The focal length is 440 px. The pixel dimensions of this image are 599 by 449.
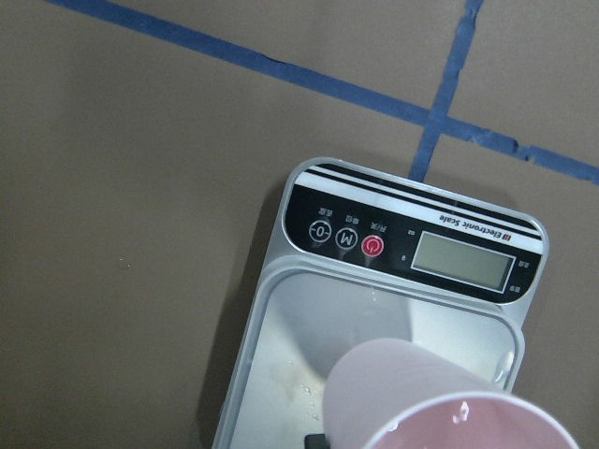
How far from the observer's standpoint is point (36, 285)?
0.246 meters

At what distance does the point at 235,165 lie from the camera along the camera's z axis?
24.2cm

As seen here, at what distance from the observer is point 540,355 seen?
10.54 inches

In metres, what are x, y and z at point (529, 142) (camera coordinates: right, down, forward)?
(0.130, -0.048, 0.247)

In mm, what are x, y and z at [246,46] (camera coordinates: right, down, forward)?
(-29, -97, 233)

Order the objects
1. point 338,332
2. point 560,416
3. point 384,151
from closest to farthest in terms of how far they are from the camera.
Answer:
point 338,332 → point 384,151 → point 560,416

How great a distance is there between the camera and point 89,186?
9.43 inches

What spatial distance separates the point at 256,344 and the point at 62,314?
118mm

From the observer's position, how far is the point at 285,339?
222mm

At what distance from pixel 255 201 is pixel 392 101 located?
94 millimetres

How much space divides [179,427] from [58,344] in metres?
0.086

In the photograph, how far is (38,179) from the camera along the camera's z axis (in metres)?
0.237

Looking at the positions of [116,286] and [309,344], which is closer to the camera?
[309,344]

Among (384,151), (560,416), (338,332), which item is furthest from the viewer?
(560,416)

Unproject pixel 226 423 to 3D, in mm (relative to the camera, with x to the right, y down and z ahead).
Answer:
(-39, 103, 227)

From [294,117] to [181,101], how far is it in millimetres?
62

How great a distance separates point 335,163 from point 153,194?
0.102m

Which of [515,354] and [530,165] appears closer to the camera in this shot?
[515,354]

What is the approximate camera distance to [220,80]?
0.235m

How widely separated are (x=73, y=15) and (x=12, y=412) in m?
0.229

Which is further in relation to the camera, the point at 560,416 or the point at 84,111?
the point at 560,416

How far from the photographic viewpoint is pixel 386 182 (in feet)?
0.746

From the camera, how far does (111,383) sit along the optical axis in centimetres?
25.7
